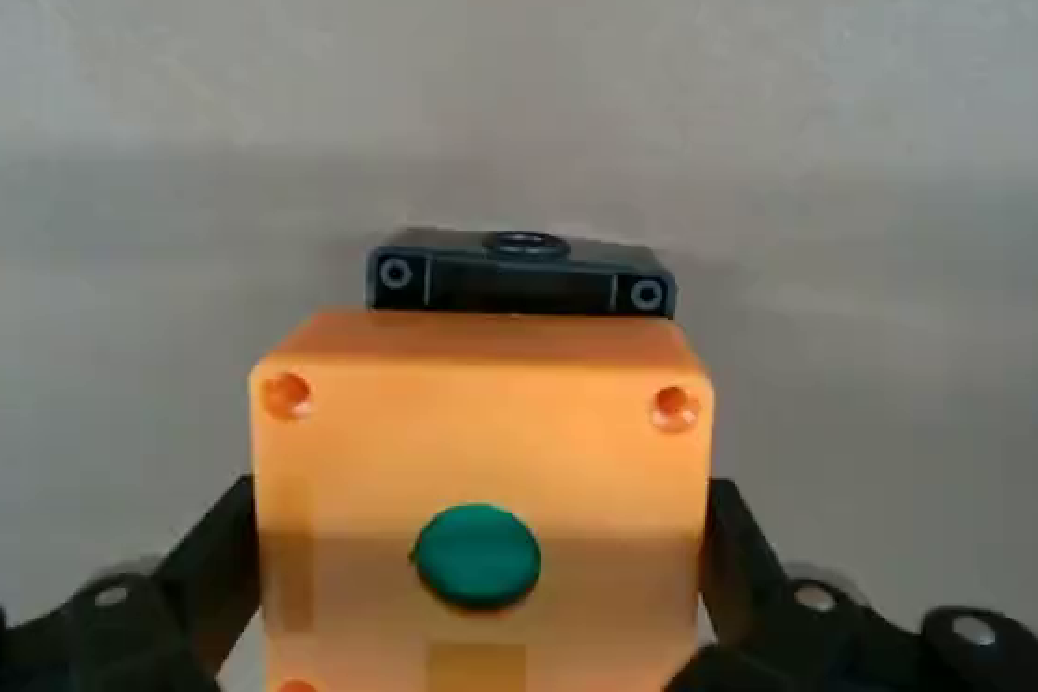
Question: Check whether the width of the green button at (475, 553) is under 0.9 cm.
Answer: Nope.

